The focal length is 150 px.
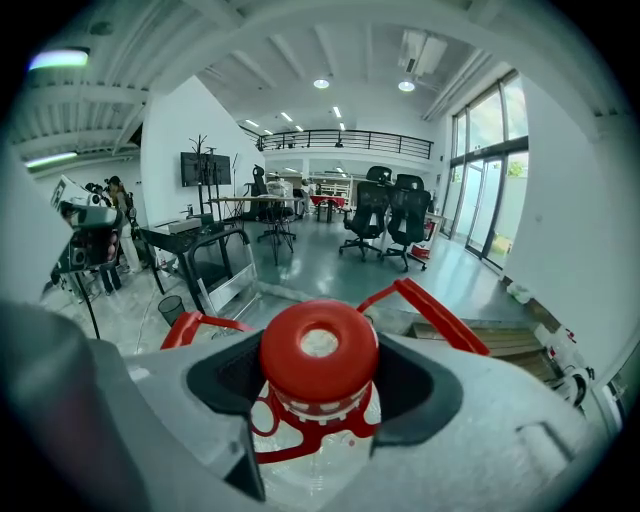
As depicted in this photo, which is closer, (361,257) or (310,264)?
(310,264)

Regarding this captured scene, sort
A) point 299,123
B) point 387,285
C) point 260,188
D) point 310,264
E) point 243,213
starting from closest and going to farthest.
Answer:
point 387,285 → point 310,264 → point 260,188 → point 243,213 → point 299,123

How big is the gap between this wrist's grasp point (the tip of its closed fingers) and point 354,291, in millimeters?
1315

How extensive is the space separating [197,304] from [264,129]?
318.89 inches

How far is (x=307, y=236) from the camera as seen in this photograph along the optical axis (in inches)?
111.93

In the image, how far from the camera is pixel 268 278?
4.778 ft

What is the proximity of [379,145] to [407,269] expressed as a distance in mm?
5940

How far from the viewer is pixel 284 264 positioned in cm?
174.0

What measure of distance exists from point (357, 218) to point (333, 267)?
2.325 feet

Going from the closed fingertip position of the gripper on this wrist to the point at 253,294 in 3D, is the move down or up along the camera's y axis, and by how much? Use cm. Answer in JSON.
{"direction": "down", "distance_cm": 28.7}

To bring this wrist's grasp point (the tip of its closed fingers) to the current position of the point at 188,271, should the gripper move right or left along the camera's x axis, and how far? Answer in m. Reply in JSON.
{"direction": "left", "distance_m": 1.059}

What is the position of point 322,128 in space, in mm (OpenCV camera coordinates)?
(44, -5794, 5468)

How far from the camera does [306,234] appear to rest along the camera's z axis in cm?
295.8

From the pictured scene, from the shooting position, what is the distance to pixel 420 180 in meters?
1.28

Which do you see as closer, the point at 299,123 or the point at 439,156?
the point at 439,156

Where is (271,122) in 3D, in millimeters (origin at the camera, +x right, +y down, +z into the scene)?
(-2255, -6158, 5241)

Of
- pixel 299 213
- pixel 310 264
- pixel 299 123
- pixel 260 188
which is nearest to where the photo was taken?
pixel 310 264

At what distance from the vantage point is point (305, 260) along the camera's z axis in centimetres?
188.6

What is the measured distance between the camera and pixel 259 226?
3.38m

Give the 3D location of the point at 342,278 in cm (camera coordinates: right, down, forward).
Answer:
(21.9, 20.6, 155.1)

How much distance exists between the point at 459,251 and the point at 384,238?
2378 millimetres

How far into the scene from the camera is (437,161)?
4.25m

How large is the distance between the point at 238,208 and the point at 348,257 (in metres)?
3.46

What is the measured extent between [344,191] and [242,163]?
4.22 meters

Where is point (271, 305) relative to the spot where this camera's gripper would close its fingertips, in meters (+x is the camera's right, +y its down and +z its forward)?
(-0.435, 0.361, 1.160)

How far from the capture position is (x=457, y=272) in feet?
6.11

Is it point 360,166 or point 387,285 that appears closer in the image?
point 387,285
